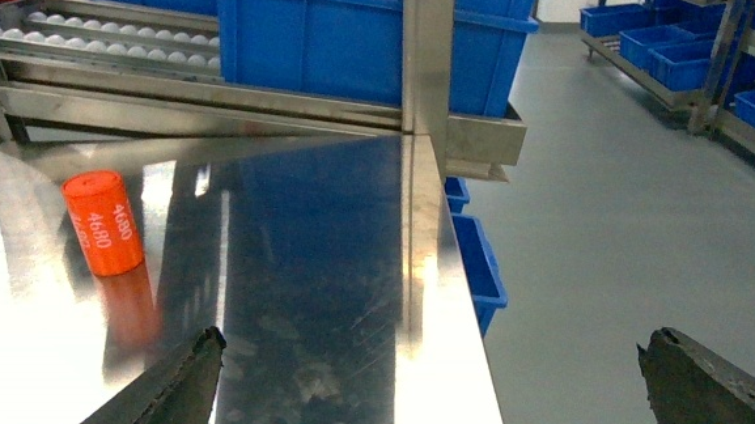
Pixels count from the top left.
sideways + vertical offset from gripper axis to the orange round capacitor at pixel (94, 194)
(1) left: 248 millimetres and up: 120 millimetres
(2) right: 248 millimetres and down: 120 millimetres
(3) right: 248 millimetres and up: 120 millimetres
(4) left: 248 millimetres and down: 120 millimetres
4
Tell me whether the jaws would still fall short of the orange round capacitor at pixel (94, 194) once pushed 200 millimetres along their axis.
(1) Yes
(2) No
1
